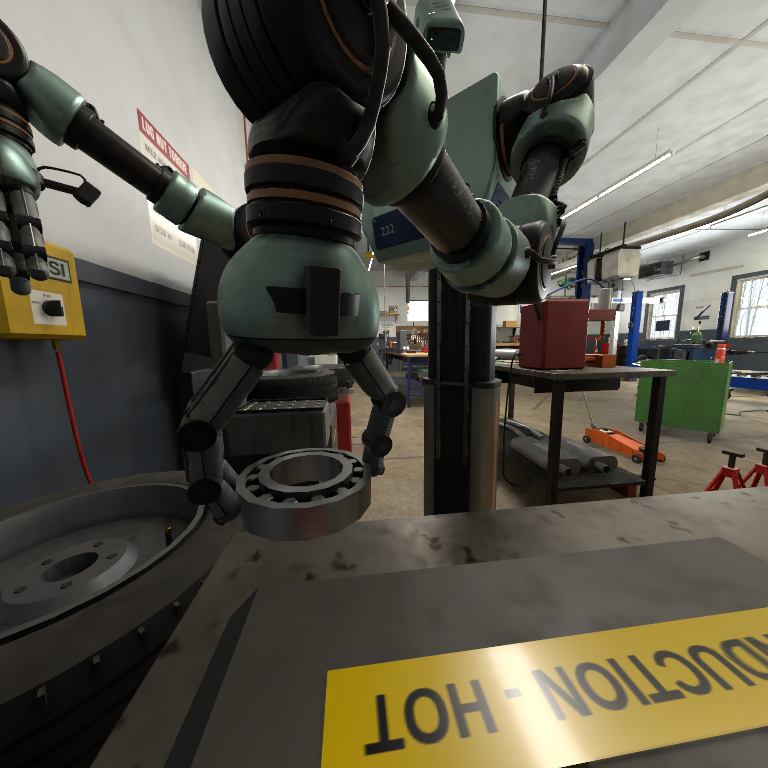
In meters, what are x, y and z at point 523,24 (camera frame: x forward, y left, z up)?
(2.539, -1.240, 3.195)

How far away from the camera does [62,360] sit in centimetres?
91.3

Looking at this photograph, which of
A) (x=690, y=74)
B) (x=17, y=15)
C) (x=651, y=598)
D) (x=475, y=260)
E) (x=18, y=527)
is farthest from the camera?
(x=690, y=74)

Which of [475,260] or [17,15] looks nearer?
[475,260]

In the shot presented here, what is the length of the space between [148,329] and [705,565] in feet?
5.660

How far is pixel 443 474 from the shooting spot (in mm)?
837

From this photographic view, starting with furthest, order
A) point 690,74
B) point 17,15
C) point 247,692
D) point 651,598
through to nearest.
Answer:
1. point 690,74
2. point 17,15
3. point 651,598
4. point 247,692

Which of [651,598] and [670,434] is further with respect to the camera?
[670,434]

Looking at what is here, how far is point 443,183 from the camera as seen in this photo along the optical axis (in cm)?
19.6

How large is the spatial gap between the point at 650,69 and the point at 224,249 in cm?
495.5

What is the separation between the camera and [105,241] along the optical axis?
1.090 meters

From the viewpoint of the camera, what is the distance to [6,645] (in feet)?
1.061

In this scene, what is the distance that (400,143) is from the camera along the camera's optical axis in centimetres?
15.3

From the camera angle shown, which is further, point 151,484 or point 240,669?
point 151,484

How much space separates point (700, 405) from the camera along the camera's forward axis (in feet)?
9.705

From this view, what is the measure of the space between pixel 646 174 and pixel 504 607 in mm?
7461

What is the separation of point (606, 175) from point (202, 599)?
7.140m

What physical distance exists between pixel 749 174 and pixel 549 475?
719.9 cm

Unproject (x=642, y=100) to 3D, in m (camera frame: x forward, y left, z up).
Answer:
(3.363, -3.043, 3.338)

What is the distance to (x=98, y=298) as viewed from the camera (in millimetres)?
1051

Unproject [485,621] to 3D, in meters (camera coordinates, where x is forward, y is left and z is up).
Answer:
(0.083, -0.029, -0.069)

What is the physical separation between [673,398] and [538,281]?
4081 millimetres

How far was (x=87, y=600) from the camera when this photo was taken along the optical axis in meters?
0.377
